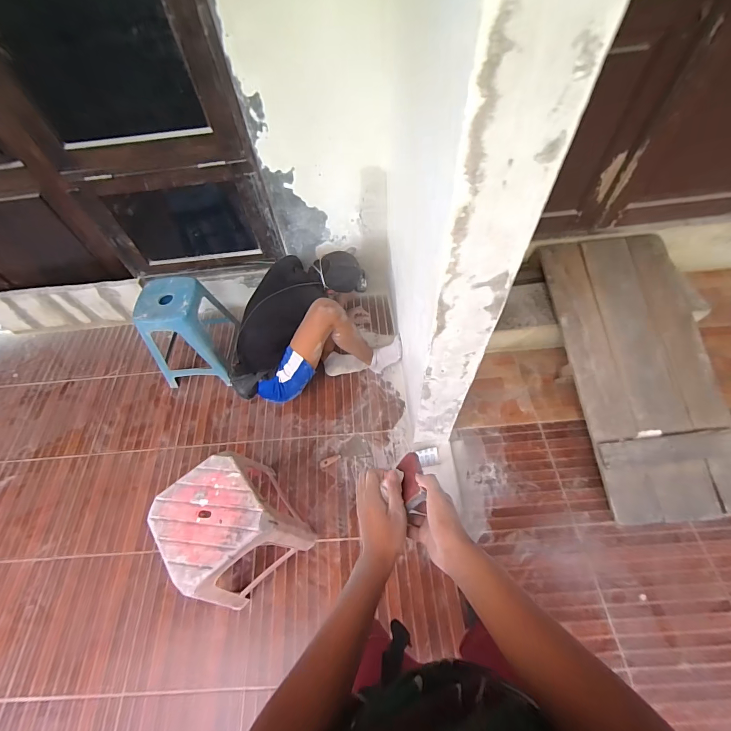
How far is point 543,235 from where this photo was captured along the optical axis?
164.2 centimetres

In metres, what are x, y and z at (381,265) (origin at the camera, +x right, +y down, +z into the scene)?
(0.078, -0.515, 1.794)

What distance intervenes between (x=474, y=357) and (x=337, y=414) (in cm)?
82.1

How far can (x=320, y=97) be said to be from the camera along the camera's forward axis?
113.8 centimetres

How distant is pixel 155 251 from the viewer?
5.441 feet

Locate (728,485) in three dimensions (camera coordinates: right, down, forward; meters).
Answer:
(1.354, 0.439, 1.462)

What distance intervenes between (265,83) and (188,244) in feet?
3.202

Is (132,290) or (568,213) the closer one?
(568,213)

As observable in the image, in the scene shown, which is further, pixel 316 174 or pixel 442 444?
pixel 442 444

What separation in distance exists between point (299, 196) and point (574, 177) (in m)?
1.099

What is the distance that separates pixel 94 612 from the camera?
1.295 m

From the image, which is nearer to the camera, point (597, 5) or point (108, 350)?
point (597, 5)

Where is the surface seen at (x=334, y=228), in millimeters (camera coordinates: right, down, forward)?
(-142, -620, 1578)

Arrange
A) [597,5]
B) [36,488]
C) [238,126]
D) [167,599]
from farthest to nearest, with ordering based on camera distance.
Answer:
1. [36,488]
2. [167,599]
3. [238,126]
4. [597,5]

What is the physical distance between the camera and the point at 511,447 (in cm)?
157.9

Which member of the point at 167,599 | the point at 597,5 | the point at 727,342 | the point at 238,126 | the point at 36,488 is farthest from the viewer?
the point at 727,342

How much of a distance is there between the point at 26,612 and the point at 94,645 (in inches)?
11.17

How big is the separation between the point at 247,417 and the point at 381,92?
4.488ft

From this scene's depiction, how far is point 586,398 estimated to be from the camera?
4.950ft

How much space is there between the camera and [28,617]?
1275 mm

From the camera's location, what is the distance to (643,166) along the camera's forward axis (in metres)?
1.387

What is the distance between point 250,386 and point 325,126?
101.7cm

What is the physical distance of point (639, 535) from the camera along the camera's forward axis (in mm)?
1421
